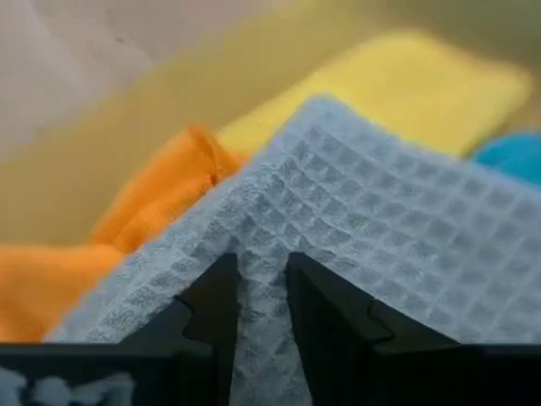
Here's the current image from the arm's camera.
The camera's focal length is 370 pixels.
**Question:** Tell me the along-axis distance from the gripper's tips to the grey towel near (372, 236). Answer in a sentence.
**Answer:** Measured along the approach axis, the fingertips are short of the grey towel near (372, 236) by 0.9 centimetres.

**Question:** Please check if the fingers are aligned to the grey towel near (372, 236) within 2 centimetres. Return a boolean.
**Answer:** False

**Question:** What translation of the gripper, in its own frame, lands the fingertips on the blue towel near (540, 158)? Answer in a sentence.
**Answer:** I can touch the blue towel near (540, 158) with my fingertips by moving 11.0 centimetres right, 2.3 centimetres up and 4.1 centimetres forward.

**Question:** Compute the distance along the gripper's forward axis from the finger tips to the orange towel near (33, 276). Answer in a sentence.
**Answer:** Ignoring sideways offset, the orange towel near (33, 276) is ahead of the fingertips along the gripper's axis by 1.2 centimetres.

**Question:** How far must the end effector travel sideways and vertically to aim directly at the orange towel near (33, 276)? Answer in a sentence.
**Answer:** The gripper is lined up with the orange towel near (33, 276) once it moves 7.6 centimetres left and 1.2 centimetres down.

